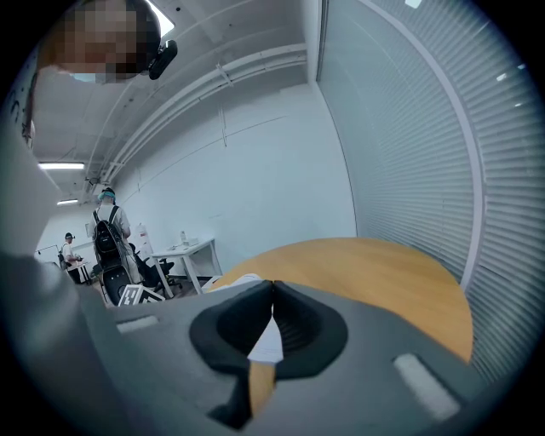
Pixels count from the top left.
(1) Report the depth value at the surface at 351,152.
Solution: 100.6 cm
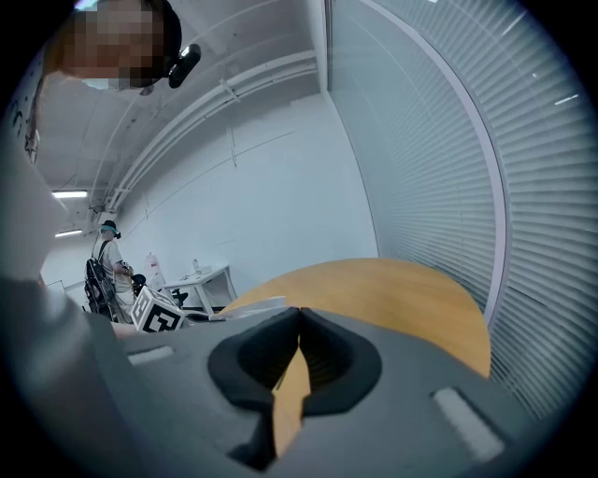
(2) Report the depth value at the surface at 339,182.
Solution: 155.7 cm
